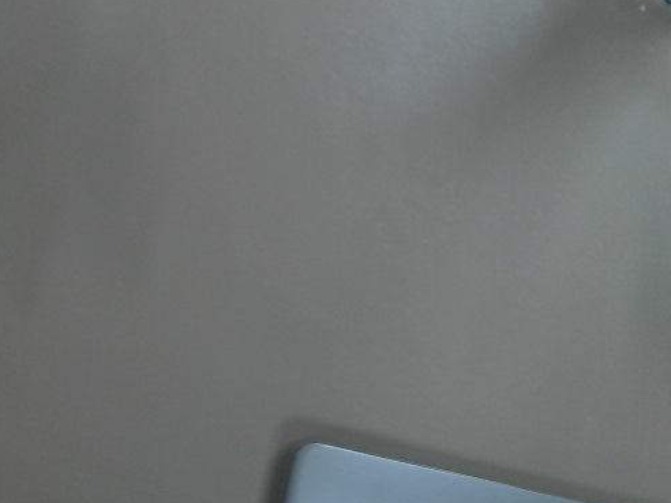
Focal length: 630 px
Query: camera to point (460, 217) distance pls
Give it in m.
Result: 0.337 m.
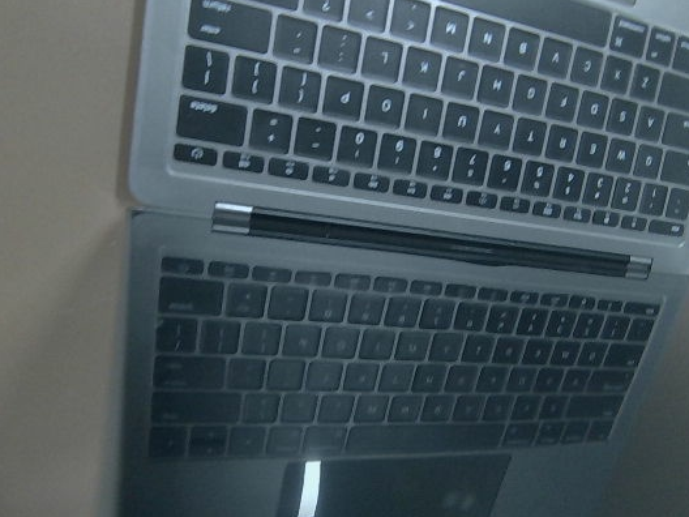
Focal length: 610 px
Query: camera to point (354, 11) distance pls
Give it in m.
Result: 0.253 m.
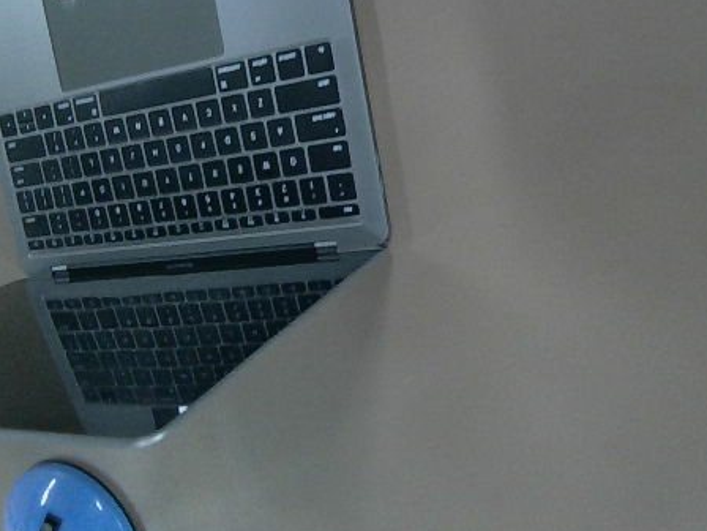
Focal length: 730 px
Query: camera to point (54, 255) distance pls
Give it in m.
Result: 0.537 m.
